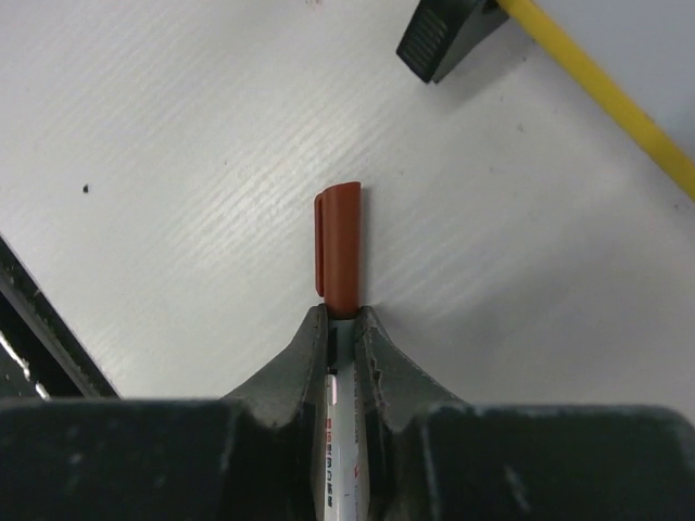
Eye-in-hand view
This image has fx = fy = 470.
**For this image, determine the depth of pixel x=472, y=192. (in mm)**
144

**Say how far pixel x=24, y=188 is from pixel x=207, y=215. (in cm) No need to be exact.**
7

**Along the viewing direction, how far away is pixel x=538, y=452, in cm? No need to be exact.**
3

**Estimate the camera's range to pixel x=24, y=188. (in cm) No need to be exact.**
17

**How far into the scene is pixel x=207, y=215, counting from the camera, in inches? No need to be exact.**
6

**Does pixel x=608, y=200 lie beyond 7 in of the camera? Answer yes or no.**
no

